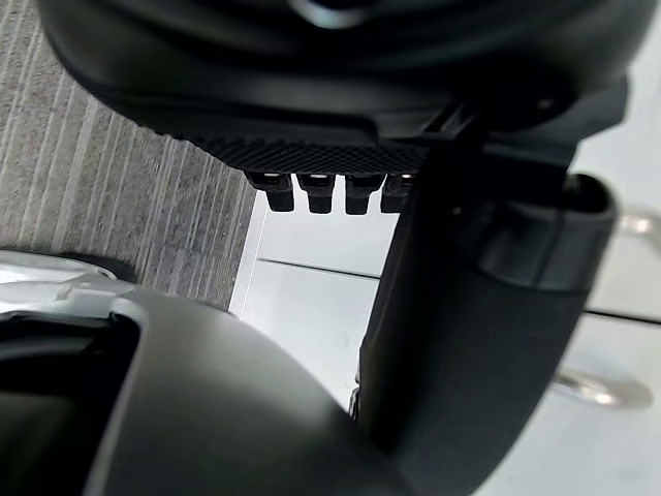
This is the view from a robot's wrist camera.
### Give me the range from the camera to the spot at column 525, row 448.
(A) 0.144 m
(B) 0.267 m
A

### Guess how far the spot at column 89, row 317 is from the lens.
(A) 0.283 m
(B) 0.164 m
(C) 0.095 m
C

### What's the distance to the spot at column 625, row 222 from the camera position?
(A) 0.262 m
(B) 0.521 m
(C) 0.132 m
C

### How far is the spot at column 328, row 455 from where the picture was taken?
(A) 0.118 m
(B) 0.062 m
B

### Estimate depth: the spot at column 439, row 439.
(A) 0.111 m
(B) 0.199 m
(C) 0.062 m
C

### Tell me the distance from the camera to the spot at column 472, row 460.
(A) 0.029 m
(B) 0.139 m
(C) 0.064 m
C

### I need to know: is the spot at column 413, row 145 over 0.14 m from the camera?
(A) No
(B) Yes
A

